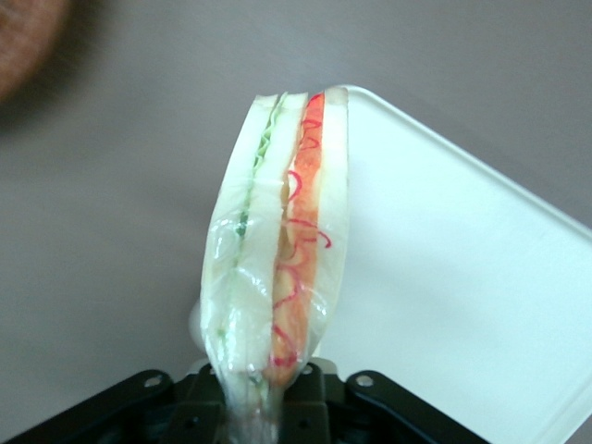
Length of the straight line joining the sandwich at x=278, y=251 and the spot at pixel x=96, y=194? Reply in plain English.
The estimated distance from the spot at pixel x=96, y=194 to the sandwich at x=278, y=251 is 25.4 cm.
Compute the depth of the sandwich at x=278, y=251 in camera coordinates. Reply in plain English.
The estimated depth of the sandwich at x=278, y=251 from the camera is 11.4 cm.
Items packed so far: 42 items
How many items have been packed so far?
So far, 42 items have been packed.
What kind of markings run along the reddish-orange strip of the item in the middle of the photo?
It has thin, curly pinkish-red lines along it.
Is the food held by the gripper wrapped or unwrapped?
Wrapped in clear plastic
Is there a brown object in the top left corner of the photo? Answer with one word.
Yes
